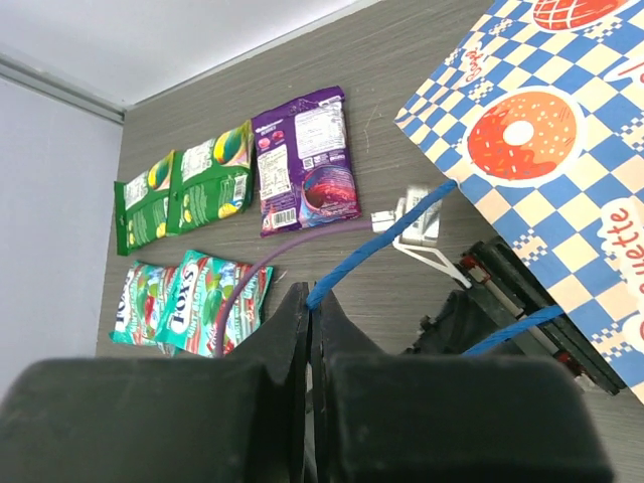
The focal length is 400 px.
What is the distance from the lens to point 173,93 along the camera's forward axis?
2.268 ft

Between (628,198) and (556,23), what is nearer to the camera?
(628,198)

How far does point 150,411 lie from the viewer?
0.105 ft

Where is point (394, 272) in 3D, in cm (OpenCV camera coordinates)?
(8.0, 2.7, 40.4)

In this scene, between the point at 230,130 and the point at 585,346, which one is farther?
the point at 230,130

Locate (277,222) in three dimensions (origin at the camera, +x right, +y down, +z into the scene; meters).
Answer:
(-0.048, -0.028, 0.479)

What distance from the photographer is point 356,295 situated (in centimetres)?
42.6

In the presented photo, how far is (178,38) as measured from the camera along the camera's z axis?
1.935 ft

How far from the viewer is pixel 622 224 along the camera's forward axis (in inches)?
6.22

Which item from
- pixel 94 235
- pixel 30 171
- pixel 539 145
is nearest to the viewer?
pixel 539 145

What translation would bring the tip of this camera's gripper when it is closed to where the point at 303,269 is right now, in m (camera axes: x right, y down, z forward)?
(-0.014, 0.010, 0.323)

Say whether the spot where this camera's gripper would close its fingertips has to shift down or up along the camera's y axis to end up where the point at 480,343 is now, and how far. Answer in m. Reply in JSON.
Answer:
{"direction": "down", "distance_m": 0.038}

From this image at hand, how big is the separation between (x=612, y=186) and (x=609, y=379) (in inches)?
4.30

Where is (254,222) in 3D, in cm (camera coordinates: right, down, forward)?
(-8.3, -3.1, 52.9)

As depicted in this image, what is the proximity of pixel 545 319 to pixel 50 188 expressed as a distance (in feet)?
2.631

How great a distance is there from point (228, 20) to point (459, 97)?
1.483 ft

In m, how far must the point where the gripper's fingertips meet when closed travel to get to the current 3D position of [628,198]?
0.133

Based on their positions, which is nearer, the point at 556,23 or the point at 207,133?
the point at 556,23

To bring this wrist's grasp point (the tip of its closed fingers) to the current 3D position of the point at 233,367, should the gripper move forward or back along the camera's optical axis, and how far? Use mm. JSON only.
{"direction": "back", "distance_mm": 114}

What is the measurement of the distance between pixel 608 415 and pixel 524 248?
214 millimetres

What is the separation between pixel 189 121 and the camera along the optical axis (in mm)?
650

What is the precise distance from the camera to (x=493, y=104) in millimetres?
201

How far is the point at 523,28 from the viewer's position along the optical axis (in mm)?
211

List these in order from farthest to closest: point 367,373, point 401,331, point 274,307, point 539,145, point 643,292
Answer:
1. point 274,307
2. point 401,331
3. point 539,145
4. point 643,292
5. point 367,373

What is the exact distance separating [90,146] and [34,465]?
0.884 m

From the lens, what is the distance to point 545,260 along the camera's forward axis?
16.9cm

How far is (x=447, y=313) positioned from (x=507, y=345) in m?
0.043
